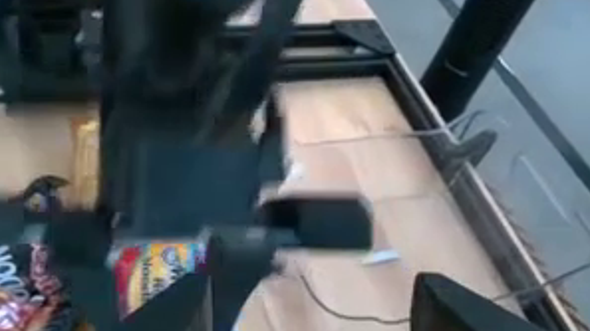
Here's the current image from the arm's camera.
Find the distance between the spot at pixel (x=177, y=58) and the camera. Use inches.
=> 9.7 in
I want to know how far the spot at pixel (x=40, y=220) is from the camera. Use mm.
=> 256 mm
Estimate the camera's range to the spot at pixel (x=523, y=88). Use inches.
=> 94.7 in
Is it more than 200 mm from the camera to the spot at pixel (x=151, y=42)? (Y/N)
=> Y
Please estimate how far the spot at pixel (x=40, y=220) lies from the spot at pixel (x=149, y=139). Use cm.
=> 5.8 cm
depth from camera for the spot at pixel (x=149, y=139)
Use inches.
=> 9.8 in
